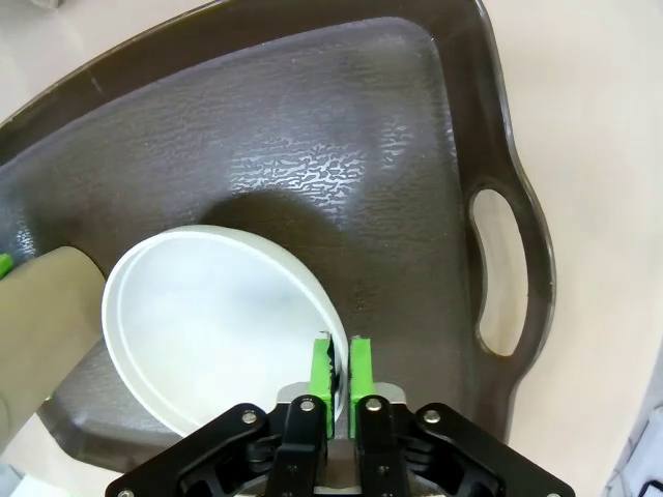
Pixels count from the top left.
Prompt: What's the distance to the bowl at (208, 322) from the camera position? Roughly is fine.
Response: approximately 7 inches

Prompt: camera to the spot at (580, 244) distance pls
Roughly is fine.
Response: approximately 7 inches

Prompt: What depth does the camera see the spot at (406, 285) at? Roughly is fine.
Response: approximately 7 inches

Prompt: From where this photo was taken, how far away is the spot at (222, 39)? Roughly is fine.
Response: approximately 6 inches

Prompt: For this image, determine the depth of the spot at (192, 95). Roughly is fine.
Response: approximately 6 inches

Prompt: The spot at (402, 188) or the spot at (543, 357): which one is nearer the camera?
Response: the spot at (402, 188)

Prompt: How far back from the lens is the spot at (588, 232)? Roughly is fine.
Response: approximately 6 inches

